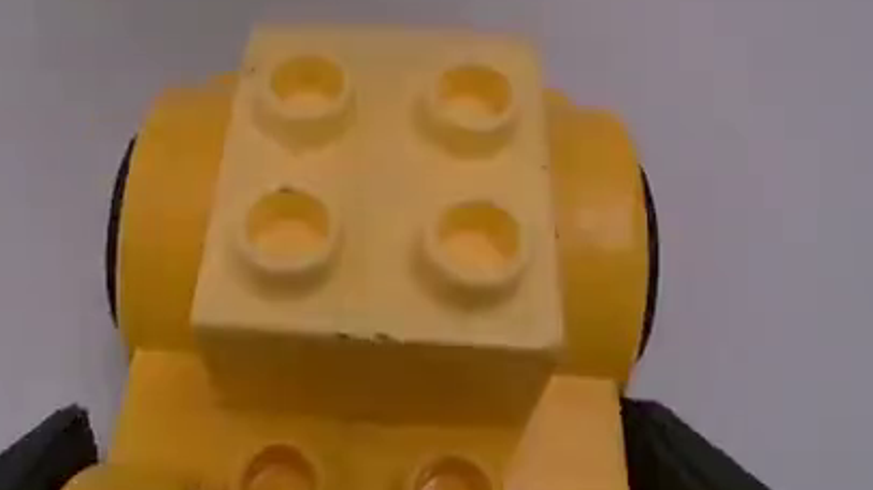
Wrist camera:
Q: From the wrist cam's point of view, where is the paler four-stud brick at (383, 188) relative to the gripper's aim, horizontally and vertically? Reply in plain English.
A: Before approaching the paler four-stud brick at (383, 188), the arm must first move 0.2 cm right and 3.5 cm up.
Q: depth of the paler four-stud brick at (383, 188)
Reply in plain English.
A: The paler four-stud brick at (383, 188) sits 7.8 cm from the camera.
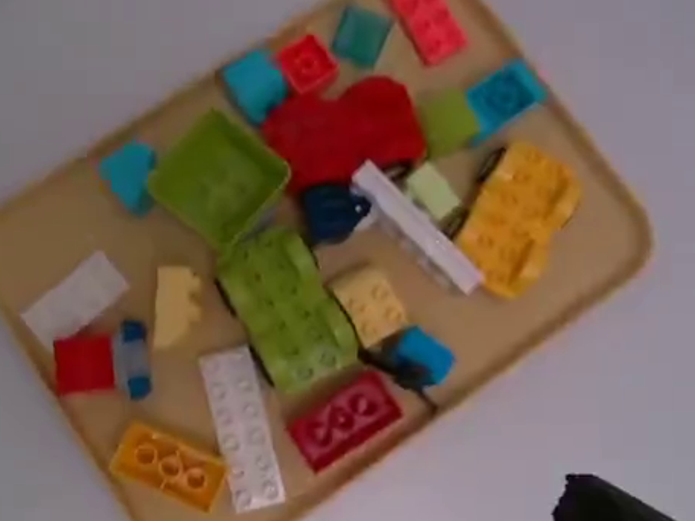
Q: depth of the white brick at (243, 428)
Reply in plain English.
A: The white brick at (243, 428) sits 36.1 cm from the camera.
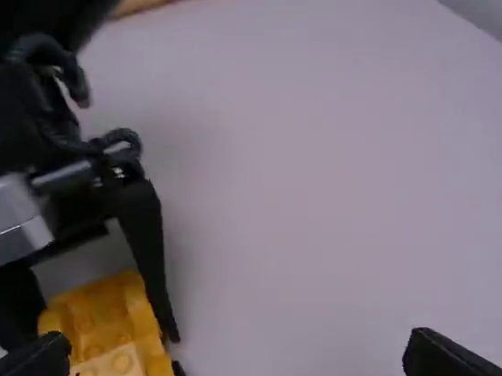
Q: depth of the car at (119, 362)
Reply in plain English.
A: The car at (119, 362) sits 16.3 cm from the camera.
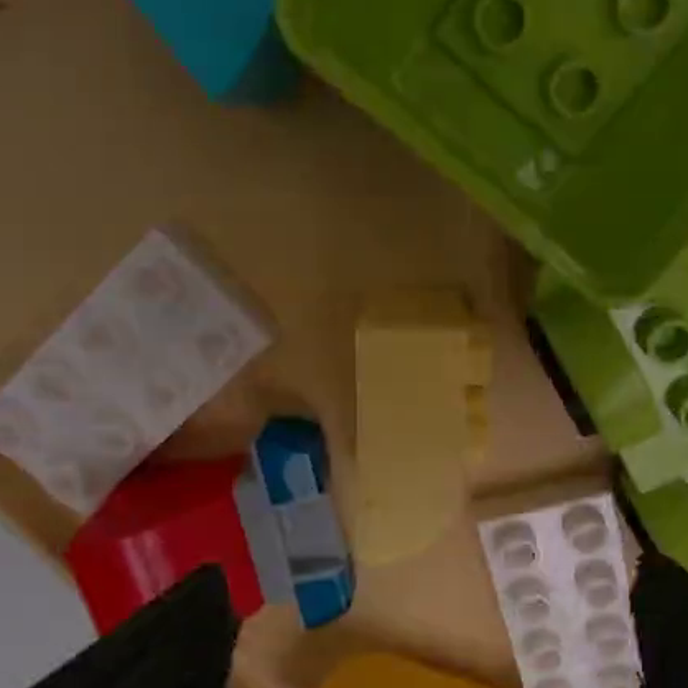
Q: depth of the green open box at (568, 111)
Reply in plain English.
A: The green open box sits 10.8 cm from the camera.
